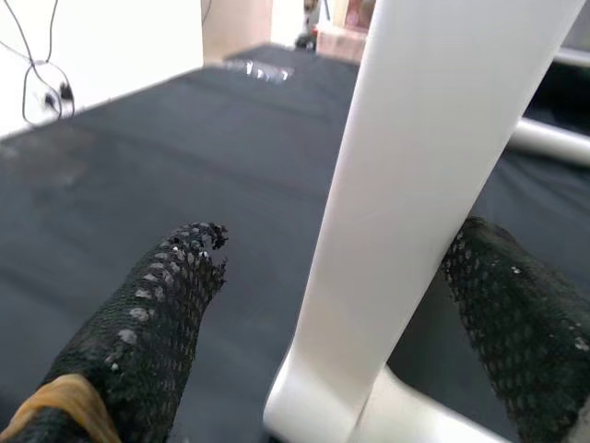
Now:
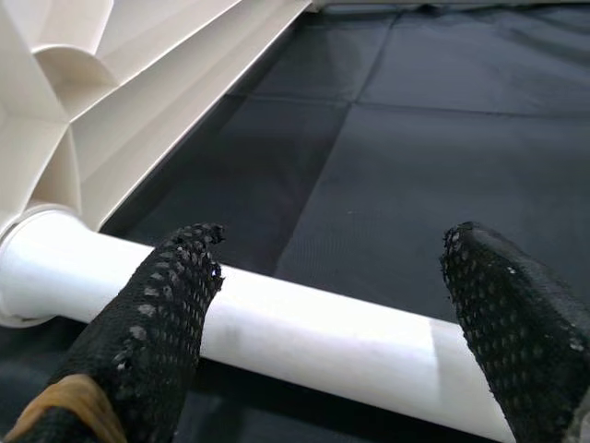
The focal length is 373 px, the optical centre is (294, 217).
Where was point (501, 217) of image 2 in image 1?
hidden
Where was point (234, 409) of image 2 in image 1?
out of view
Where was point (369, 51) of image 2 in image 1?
hidden
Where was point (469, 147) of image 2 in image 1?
hidden
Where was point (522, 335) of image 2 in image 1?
on the gripper
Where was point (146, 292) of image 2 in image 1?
on the gripper
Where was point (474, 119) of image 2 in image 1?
hidden
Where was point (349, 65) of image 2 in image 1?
hidden
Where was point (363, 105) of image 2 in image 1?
hidden
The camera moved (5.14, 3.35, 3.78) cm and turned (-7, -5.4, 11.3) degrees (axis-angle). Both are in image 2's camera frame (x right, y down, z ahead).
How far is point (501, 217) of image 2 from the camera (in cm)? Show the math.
Same point in image 1: hidden, so can't triangulate
Depth ≈ 20.5 cm
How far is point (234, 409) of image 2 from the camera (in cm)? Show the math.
Same point in image 1: out of view, so can't triangulate
Depth ≈ 14.6 cm
